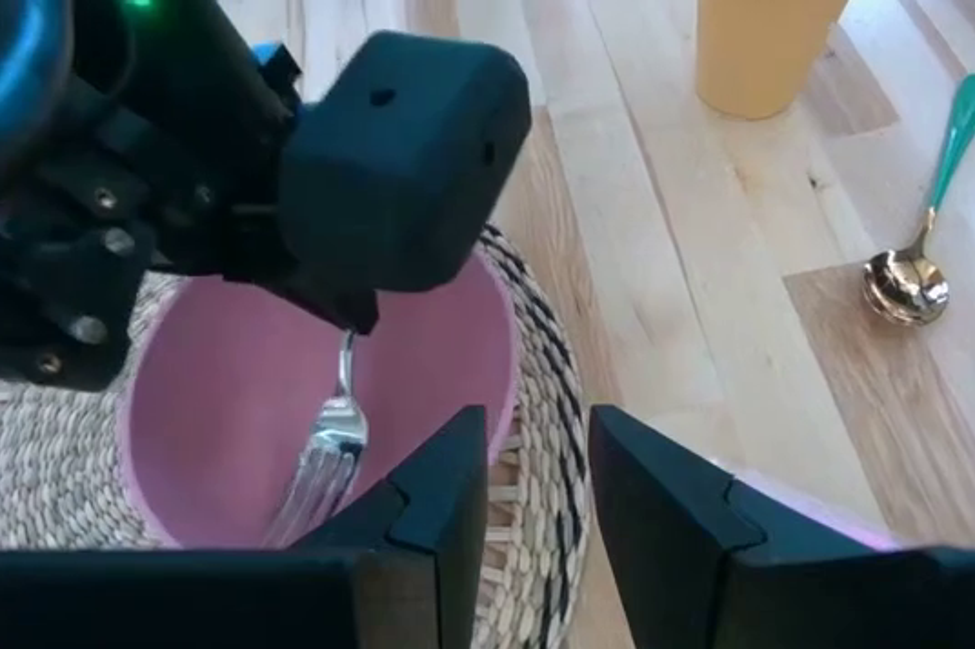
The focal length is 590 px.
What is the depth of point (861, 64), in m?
0.326
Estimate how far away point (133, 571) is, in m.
0.035
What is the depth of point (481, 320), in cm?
23.5
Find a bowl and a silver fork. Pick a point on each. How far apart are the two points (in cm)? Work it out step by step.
Bowl: at (211, 439), depth ≈ 25.0 cm
Silver fork: at (322, 451), depth ≈ 26.0 cm
Offset across the image ≈ 4.5 cm
Depth offset = 26.0 − 25.0 = 1.0 cm
Straight-line distance = √(offset across the image² + depth offset²) = √(4.5² + 1.0²) = 4.6 cm
